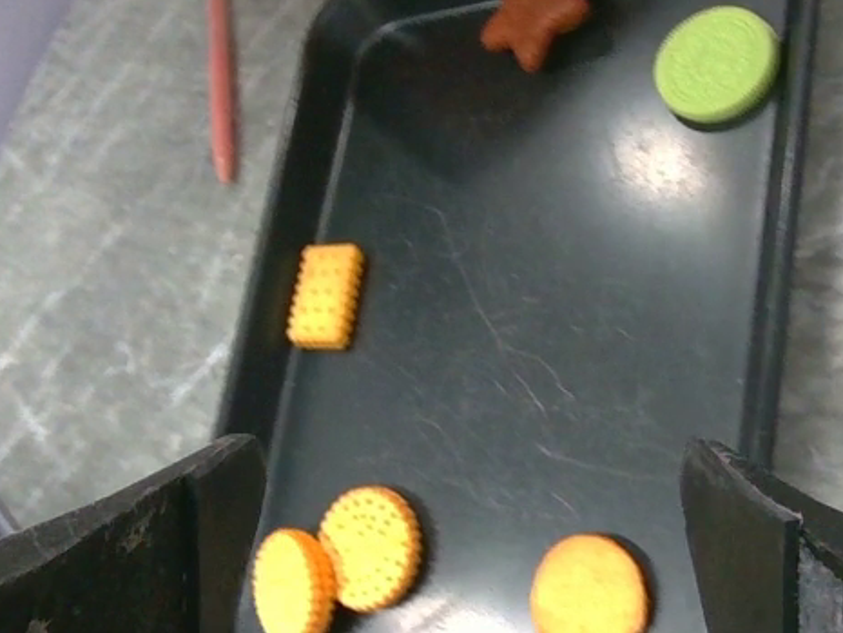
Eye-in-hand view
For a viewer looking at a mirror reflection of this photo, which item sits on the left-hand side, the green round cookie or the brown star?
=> the green round cookie
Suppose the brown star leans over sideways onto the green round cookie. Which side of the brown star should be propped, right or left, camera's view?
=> right
